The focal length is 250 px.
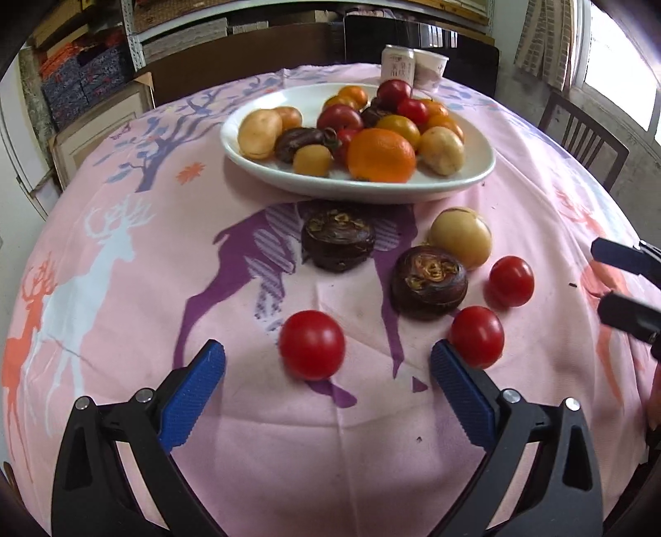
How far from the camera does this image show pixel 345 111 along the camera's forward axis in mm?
184

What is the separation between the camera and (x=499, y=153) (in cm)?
23.7

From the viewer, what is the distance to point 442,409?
3.88 inches

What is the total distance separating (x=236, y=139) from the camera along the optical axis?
0.617 feet

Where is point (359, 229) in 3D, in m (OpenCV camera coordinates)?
(0.018, -0.024, 0.138)

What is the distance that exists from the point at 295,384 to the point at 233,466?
0.171ft

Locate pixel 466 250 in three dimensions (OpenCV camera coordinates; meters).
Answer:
(0.079, -0.012, 0.128)

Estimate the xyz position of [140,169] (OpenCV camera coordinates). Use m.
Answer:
(-0.233, -0.128, 0.236)

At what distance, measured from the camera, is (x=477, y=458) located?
8.0 centimetres

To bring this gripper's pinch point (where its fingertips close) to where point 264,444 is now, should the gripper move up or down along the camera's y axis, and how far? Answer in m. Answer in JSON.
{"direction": "down", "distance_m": 0.042}

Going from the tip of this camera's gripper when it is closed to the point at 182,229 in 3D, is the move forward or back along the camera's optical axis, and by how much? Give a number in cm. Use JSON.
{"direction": "forward", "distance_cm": 3.8}

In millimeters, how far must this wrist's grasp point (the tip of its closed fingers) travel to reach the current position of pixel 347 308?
19

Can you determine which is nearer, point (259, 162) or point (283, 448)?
point (283, 448)

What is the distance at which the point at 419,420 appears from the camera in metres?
0.097

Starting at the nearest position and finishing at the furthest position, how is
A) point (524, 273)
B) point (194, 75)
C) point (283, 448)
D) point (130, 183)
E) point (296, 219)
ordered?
point (283, 448) → point (524, 273) → point (296, 219) → point (130, 183) → point (194, 75)

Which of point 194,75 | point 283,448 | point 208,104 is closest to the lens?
point 283,448

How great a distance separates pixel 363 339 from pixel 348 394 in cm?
2.9

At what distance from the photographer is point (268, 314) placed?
13.1cm

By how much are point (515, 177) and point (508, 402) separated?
0.253 metres

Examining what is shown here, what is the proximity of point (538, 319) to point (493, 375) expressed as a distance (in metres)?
0.057

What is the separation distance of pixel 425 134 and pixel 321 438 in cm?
21.6

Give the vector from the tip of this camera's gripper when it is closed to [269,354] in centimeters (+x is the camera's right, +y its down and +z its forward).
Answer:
(-2.8, 0.6, -1.2)

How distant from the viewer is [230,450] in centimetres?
8.9

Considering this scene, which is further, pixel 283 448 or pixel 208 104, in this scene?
pixel 208 104

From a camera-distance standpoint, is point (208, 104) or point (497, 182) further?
point (208, 104)

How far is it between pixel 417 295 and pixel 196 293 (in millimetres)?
123

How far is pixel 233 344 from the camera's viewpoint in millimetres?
121
